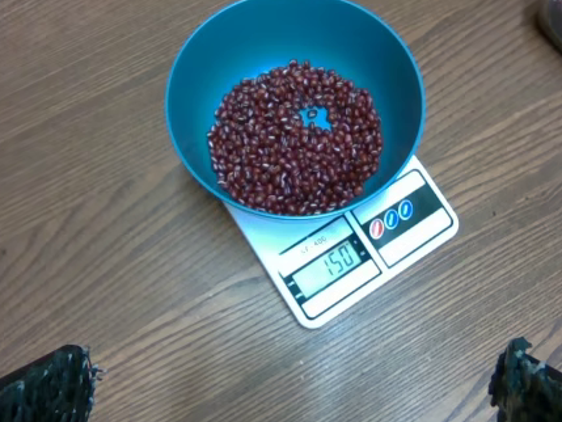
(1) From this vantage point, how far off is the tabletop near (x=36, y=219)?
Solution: 364 millimetres or so.
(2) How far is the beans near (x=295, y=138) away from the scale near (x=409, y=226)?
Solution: Approximately 114 millimetres.
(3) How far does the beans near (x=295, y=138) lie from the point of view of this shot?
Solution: Its depth is about 324 millimetres.
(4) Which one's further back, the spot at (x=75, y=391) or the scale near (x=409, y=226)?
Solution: The scale near (x=409, y=226) lies farther out.
